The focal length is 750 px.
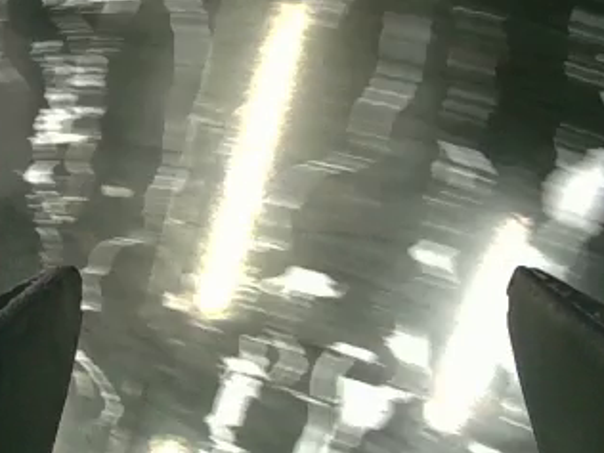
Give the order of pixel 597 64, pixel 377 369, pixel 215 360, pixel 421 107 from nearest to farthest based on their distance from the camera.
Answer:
pixel 597 64
pixel 421 107
pixel 377 369
pixel 215 360

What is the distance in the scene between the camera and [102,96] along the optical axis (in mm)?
279

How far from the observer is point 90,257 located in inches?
11.84

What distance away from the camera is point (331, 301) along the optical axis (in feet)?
0.88

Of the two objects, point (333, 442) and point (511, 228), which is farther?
point (333, 442)

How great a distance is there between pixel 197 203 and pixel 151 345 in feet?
0.21

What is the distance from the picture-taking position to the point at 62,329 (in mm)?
140

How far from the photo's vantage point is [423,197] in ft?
0.80

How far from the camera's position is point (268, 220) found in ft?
0.88

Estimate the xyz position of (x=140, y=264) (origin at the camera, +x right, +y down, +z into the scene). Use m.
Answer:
(-0.063, 0.015, 0.293)

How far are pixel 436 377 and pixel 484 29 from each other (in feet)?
0.39

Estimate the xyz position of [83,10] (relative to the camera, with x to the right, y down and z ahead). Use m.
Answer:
(-0.081, -0.080, 0.272)

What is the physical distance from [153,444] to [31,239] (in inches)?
3.89

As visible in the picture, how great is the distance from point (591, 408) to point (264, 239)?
0.561ft

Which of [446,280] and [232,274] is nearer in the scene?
[446,280]

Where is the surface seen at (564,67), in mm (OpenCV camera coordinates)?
(78, -47, 219)

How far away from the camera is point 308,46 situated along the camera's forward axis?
0.803 feet

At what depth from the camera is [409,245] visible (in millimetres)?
251

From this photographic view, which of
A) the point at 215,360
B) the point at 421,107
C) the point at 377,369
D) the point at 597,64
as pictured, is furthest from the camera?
the point at 215,360

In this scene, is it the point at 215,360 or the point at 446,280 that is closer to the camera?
the point at 446,280

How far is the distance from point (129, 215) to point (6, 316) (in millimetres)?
173

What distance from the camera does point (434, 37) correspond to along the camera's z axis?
0.23m

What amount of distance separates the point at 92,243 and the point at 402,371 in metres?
0.13
